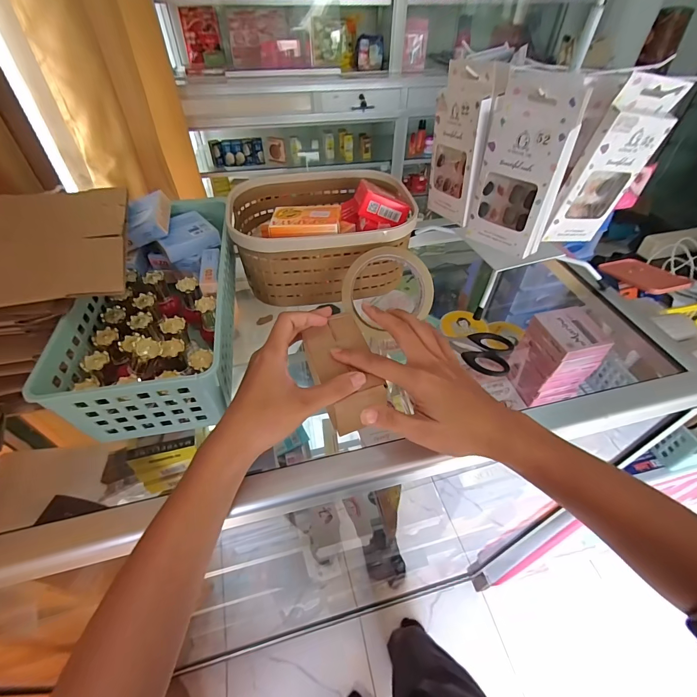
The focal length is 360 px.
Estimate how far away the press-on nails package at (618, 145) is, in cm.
33.4
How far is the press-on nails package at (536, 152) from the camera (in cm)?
33.5
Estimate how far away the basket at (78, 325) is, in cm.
37.7
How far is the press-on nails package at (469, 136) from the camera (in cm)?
36.7
